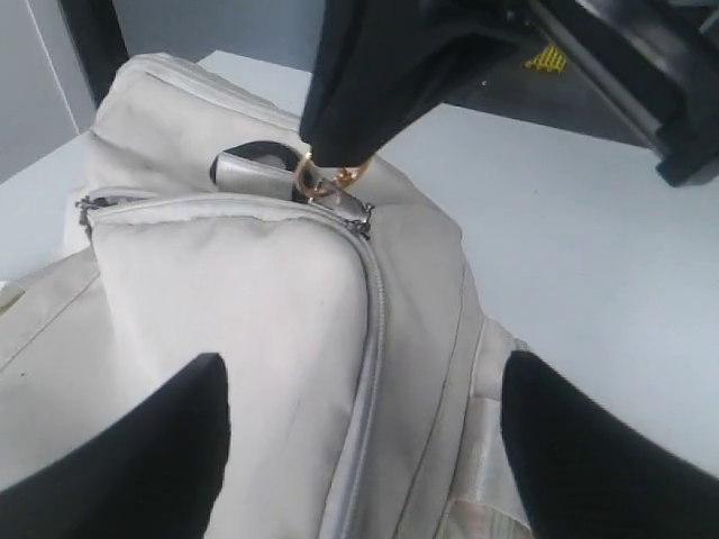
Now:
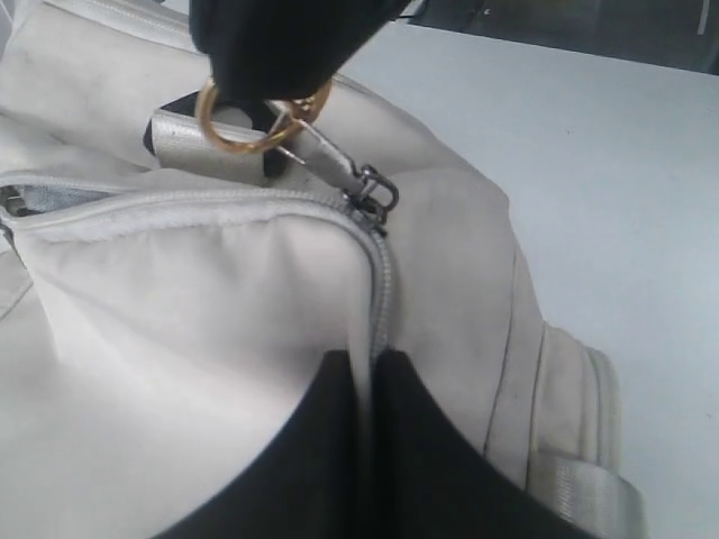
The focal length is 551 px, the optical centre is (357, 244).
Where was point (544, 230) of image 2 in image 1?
[513, 262]
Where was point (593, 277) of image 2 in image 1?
[551, 302]
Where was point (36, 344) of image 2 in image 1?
[106, 309]
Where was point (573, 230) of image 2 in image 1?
[537, 264]
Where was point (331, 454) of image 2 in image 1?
on the gripper
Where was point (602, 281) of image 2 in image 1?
[558, 305]
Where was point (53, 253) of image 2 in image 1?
[132, 236]
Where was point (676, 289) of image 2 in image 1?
[619, 314]
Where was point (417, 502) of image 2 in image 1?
on the gripper
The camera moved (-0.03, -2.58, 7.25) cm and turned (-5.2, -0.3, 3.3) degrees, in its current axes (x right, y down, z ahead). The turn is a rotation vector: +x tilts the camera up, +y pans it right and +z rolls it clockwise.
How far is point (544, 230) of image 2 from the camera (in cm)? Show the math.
Same point in image 1: (513, 262)
Lens distortion: small
Corrected for the turn = (513, 262) rotated by (5.2, 0.3, -3.3) degrees = (516, 203)
Shift in x = 516 - 544 = -28 px
Pixels from centre = 516 - 357 = 159 px
Depth = (focal length * move right - pixels from centre * move ahead) / shift = (551 * (-0.03) - 159 * 7.25) / (-28) = (-16.53 - 1152.75) / (-28) = -1169.28 / (-28) = 41.8 cm
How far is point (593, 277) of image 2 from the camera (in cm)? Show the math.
Same point in image 1: (551, 302)
Lens distortion: small
Corrected for the turn = (551, 302) rotated by (5.2, 0.3, -3.3) degrees = (555, 241)
Shift in x = 555 - 593 = -38 px
Pixels from centre = 555 - 357 = 198 px
Depth = (focal length * move right - pixels from centre * move ahead) / shift = (551 * (-0.03) - 198 * 7.25) / (-38) = (-16.53 - 1435.5) / (-38) = -1452.03 / (-38) = 38.2 cm
